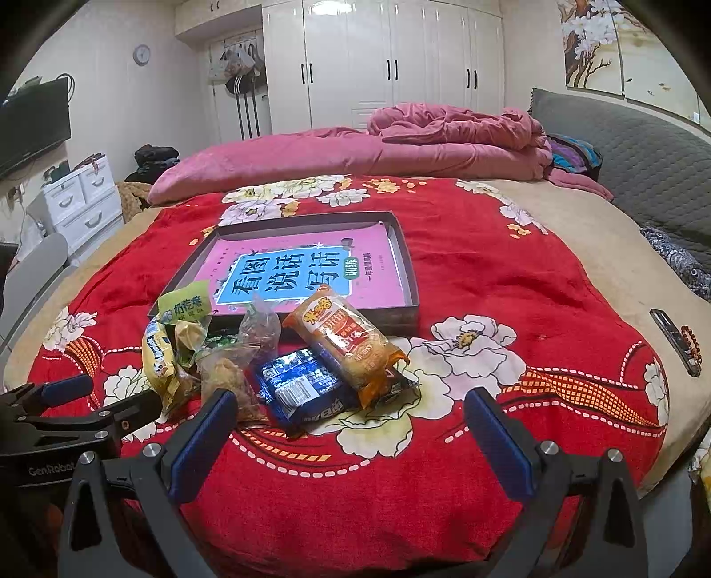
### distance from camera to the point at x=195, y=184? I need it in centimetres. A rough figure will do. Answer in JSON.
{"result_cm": 67}

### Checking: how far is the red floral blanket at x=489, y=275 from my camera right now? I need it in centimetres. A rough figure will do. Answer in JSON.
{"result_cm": 32}

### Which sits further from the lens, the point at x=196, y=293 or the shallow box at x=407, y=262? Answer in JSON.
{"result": "shallow box at x=407, y=262"}

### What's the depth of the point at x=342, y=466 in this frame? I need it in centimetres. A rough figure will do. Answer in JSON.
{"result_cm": 16}

